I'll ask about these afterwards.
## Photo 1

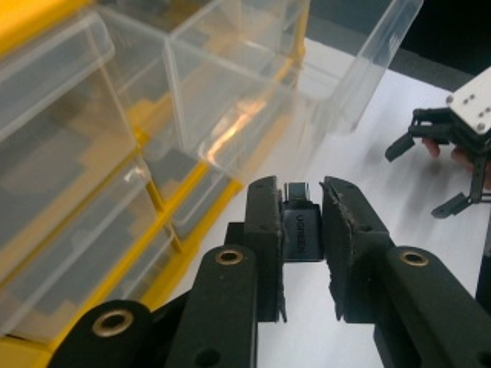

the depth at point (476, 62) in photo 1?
roughly 1.333 m
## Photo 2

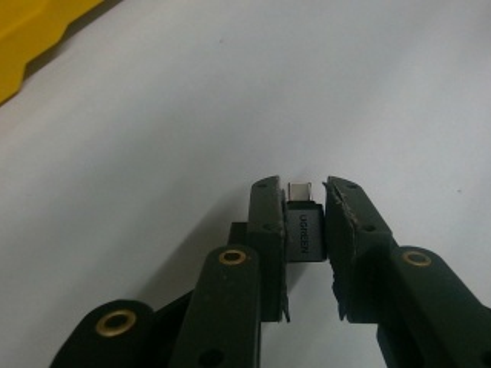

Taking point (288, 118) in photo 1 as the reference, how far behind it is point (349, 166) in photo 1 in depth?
roughly 0.331 m
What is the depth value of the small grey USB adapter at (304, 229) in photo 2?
roughly 0.097 m
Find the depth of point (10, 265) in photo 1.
roughly 0.160 m
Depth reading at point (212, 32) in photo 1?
roughly 0.159 m
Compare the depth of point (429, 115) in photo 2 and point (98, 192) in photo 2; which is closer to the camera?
point (98, 192) in photo 2
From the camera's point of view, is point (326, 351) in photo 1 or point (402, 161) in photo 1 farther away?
point (402, 161) in photo 1
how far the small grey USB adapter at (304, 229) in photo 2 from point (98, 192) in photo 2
roughly 0.081 m
